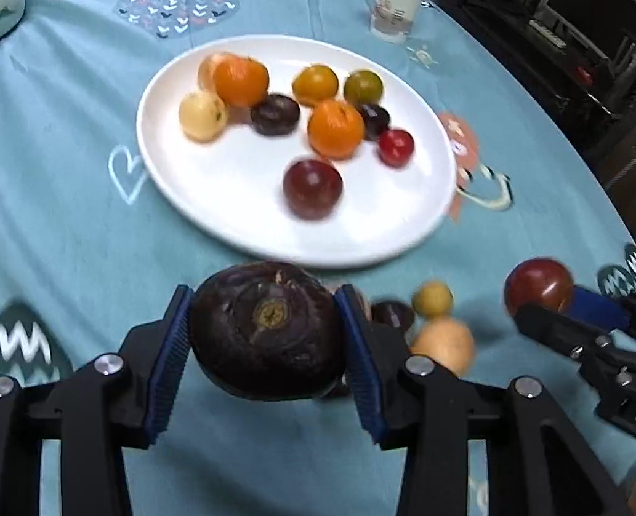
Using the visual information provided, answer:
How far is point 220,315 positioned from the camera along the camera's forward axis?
103 mm

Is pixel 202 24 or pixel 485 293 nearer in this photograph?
pixel 485 293

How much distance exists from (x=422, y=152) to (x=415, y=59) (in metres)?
0.194

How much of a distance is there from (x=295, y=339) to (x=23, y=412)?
7.2 cm

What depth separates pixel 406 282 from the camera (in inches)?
10.40

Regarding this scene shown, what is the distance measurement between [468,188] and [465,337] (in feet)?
0.530

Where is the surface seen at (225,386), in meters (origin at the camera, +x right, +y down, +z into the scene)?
(-0.026, 0.038, 0.105)

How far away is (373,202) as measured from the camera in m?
0.288

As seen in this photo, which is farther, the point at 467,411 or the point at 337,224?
the point at 337,224

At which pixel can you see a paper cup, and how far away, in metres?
[396, 7], 0.397 metres

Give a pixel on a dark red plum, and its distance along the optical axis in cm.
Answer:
[537,286], 16.5 cm

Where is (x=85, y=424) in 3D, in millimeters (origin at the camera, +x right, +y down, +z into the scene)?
(-42, 34, 57)

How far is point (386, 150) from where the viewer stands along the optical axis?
0.973 feet

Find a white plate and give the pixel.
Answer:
[386,231]

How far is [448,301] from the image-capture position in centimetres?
24.4

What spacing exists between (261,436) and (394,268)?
144 mm

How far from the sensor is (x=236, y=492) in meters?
0.174

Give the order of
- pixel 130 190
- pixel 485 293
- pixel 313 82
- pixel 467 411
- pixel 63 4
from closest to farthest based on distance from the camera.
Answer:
pixel 467 411 < pixel 130 190 < pixel 485 293 < pixel 313 82 < pixel 63 4

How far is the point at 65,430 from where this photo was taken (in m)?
0.055

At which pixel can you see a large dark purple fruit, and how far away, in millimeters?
[266,339], 100 millimeters

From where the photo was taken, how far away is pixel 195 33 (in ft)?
1.198
